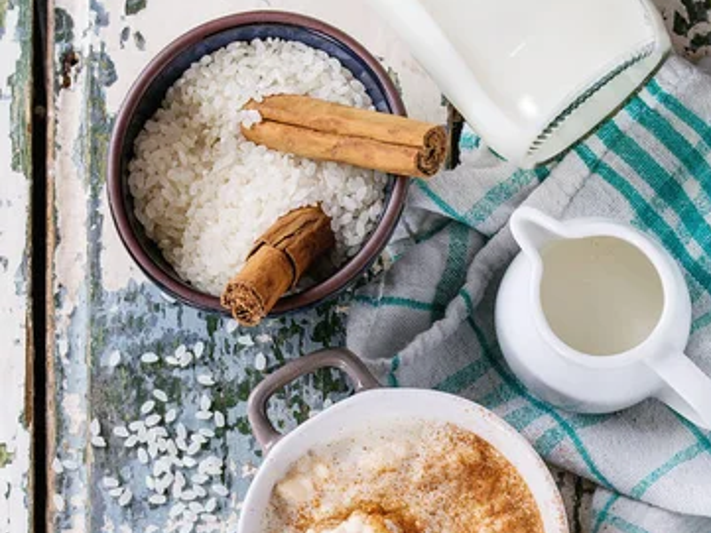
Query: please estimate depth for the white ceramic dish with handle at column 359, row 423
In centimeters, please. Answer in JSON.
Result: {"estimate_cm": 89.0}
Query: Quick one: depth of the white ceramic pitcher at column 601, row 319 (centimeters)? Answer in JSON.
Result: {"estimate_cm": 88.9}
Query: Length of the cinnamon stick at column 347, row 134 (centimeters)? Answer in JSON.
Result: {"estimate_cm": 7.7}
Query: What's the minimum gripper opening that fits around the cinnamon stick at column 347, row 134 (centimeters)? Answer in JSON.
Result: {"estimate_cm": 2.0}
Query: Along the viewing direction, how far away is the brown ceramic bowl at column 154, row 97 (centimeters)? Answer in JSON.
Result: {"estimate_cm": 89.0}
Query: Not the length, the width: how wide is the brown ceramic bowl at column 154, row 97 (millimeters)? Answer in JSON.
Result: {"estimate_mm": 118}
